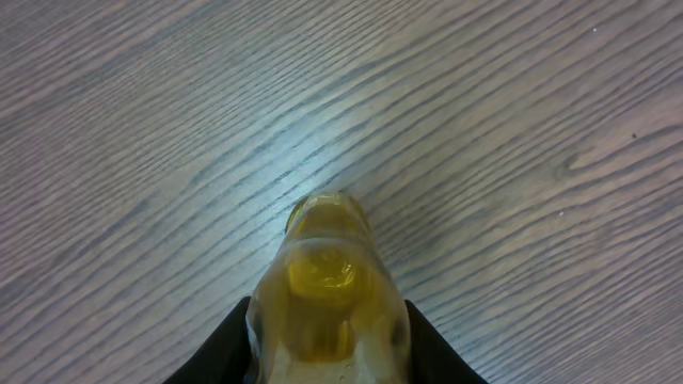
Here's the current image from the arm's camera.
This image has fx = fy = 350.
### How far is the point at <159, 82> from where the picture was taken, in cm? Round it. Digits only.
22

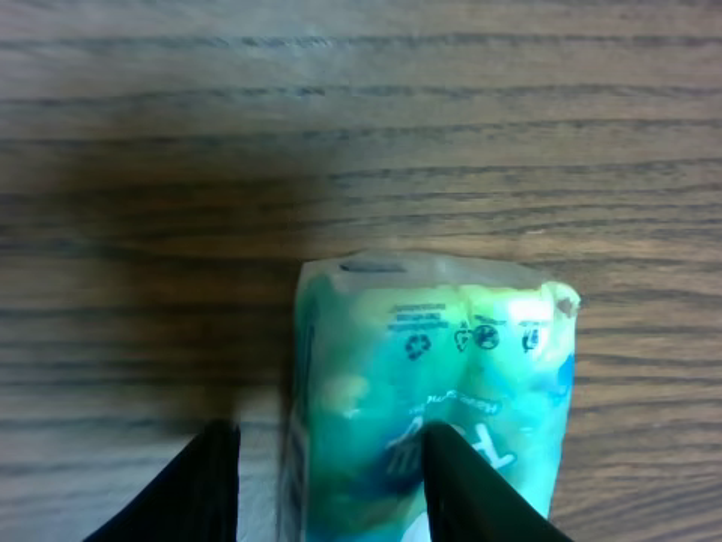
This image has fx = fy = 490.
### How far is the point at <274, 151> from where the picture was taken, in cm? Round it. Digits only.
9

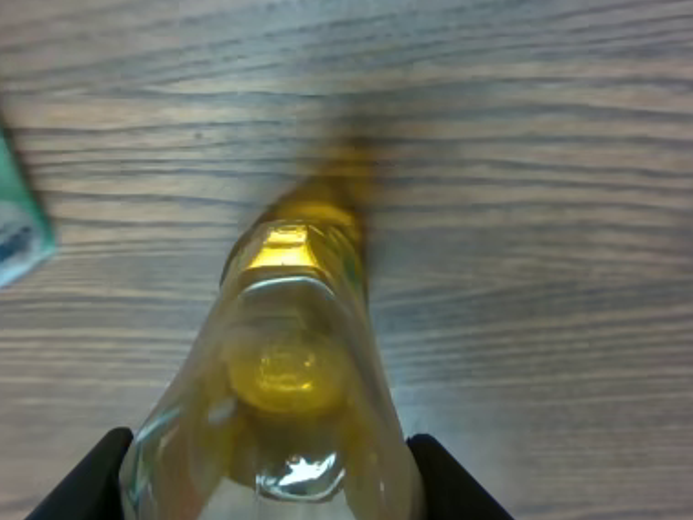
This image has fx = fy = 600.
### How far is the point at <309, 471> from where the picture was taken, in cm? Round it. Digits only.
7

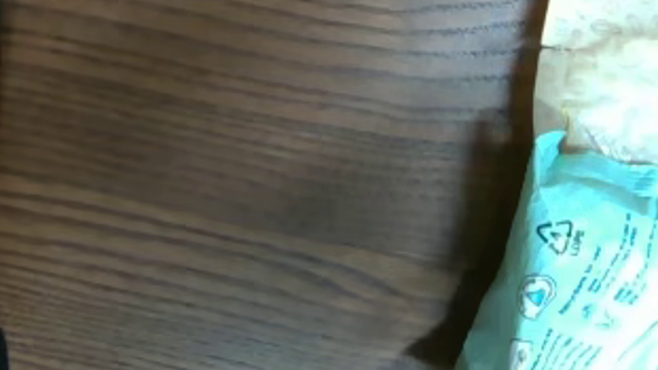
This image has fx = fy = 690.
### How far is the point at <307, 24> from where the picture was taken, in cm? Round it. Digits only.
23

